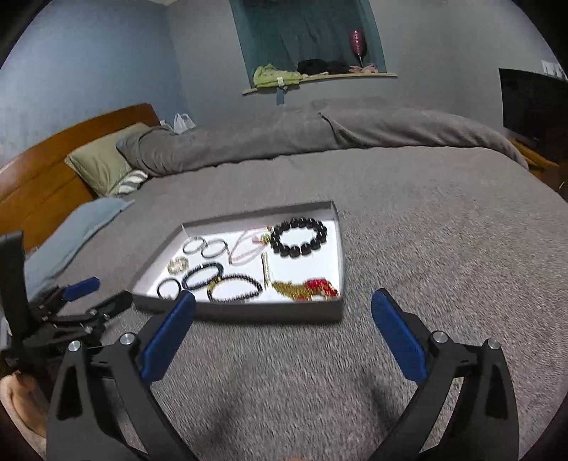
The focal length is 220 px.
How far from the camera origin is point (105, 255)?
43.8 cm

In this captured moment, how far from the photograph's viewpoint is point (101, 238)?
534mm

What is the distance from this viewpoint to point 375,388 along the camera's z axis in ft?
0.400

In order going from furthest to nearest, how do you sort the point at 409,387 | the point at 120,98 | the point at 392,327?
the point at 120,98
the point at 409,387
the point at 392,327

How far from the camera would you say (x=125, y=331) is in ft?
0.731

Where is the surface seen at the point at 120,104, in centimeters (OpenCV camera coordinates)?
(-126.1, -100.7, 114.6)

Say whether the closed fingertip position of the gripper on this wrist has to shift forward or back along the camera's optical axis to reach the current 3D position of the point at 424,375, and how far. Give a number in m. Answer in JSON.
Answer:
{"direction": "back", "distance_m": 0.079}

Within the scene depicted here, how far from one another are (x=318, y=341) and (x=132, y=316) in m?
0.262

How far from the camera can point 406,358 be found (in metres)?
0.066

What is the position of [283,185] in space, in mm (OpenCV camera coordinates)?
(5, -110, 507)

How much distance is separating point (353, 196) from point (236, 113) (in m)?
2.169

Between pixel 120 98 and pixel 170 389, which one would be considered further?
pixel 120 98

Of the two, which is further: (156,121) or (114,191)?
(156,121)

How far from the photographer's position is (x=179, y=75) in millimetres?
1786

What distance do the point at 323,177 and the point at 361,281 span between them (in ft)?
1.073

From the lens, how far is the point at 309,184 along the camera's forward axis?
48.5 centimetres

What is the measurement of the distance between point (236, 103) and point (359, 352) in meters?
2.441

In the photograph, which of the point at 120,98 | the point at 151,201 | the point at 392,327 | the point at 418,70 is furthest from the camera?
the point at 418,70

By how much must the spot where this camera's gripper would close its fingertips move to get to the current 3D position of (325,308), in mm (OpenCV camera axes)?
(38, 31, 53)

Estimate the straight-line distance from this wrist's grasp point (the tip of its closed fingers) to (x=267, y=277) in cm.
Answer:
14.2

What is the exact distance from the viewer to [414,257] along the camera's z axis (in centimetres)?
22.5

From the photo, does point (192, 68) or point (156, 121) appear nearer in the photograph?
point (156, 121)

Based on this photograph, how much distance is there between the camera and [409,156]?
50.9 cm

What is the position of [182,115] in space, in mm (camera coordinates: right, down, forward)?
(-998, -1188, 1823)

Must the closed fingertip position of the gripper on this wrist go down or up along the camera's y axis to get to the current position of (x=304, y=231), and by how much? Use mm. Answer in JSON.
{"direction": "up", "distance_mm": 38}

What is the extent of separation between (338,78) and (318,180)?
1.938 meters

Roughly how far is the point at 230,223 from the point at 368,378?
318mm
